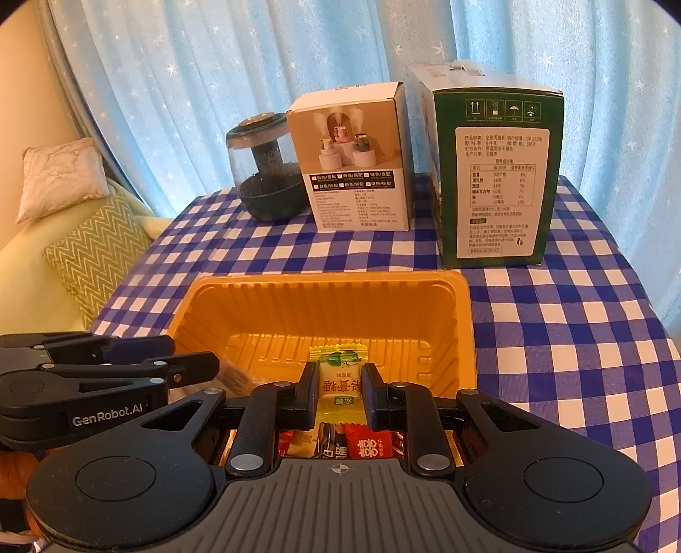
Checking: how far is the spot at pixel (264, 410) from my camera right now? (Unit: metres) About 0.078 metres.
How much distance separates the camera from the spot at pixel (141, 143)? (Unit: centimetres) About 94.6 centimetres.
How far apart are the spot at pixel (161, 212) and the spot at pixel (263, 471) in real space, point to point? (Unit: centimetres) About 147.5 centimetres.
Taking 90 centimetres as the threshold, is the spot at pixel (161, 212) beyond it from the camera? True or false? True.
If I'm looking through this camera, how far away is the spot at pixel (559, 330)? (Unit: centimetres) About 26.3 centimetres.
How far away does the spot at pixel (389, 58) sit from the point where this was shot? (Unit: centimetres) About 42.9 centimetres.
